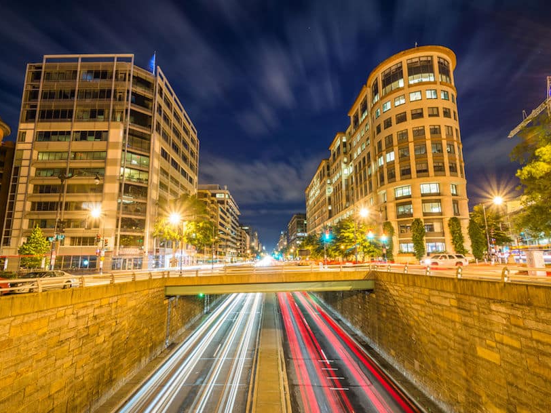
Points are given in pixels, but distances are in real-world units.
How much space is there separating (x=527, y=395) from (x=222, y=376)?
51.9 ft

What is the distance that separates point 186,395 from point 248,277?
370 inches

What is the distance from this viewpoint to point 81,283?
13064mm

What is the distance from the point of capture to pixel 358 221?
61821mm

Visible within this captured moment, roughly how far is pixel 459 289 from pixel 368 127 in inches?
2532

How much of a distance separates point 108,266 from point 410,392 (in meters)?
46.1

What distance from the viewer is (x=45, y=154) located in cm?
4899

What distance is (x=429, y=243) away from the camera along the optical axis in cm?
5462

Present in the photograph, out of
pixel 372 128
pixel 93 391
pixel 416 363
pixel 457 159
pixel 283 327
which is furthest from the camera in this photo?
pixel 372 128

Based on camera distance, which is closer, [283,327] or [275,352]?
[275,352]

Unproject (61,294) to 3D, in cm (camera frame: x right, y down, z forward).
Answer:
(-888, 366, 1105)

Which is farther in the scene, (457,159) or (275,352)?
(457,159)

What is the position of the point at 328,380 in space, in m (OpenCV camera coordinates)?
(3.37, 11.34, 18.19)

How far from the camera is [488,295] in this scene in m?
11.5

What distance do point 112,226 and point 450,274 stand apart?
49.9 metres

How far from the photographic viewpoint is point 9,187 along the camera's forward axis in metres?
47.8

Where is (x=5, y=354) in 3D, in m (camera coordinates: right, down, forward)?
(-8.84, 4.83, 8.62)

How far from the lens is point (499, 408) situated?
420 inches

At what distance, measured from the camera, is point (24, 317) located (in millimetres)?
9372

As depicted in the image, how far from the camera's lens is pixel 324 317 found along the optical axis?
3569 centimetres

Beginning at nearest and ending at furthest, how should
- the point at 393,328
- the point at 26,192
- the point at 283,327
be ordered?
the point at 393,328, the point at 283,327, the point at 26,192

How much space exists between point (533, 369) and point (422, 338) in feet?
22.7

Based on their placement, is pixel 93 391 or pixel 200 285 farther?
pixel 200 285
